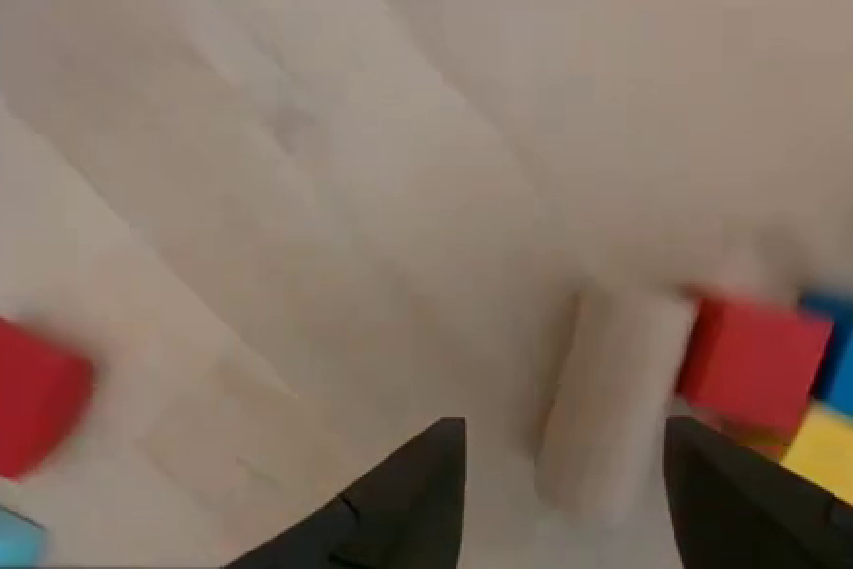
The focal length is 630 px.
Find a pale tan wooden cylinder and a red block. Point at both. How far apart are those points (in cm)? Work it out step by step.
Pale tan wooden cylinder: pixel (633, 320), depth ~ 15.5 cm
Red block: pixel (10, 386), depth ~ 16.0 cm
Offset in the image plane ~ 15.9 cm
Depth offset = 16.0 - 15.5 = 0.5 cm
Distance = sqrt(offset in the image plane**2 + depth offset**2) = sqrt(15.9**2 + 0.5**2) = 15.9 cm
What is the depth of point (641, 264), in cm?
18.0
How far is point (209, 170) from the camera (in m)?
0.172
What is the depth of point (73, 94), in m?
0.168
